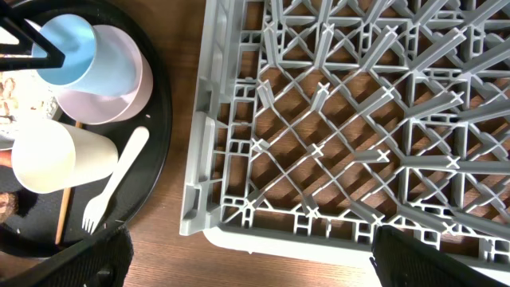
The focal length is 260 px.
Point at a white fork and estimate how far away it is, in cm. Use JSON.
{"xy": [98, 203], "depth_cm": 33.8}
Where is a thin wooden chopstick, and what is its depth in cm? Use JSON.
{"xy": [66, 194], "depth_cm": 35.0}
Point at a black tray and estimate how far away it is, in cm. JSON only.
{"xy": [30, 243], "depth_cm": 35.6}
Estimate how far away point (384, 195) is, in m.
0.296
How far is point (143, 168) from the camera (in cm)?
34.0
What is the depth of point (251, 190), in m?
0.317
